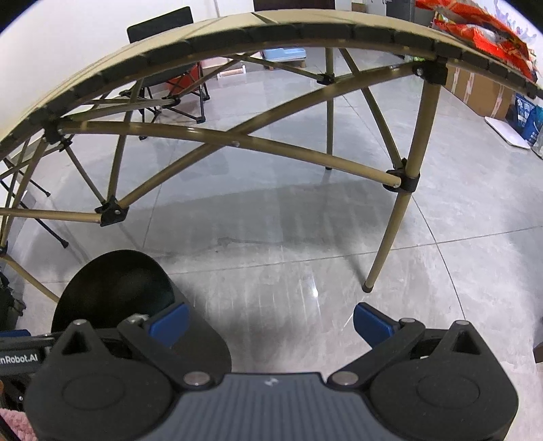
Question: Tell me how much more distant the spot at pixel (78, 256) is than the spot at pixel (149, 351). I need it in inches. No need to be exact. Don't use digits.
Answer: twenty-four inches

Question: Of the spot at pixel (85, 88) and the spot at pixel (331, 211), is the latter farther from the camera?
Answer: yes

Question: I'm checking: the spot at pixel (224, 100) further than 20 inches from the camera?
Answer: yes

Question: What's the range from the camera to the spot at pixel (301, 211)? I need it in inches. No need to be exact. Don't use digits.
Answer: twenty-seven inches

